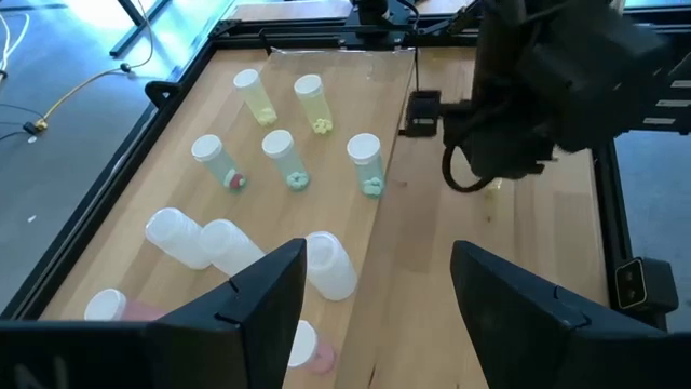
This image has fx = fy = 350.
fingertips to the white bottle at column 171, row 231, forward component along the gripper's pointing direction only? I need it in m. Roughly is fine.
Approx. 0.15m.
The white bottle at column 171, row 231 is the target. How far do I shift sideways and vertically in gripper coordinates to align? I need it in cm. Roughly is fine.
Move the gripper 15cm to the left and 6cm down.
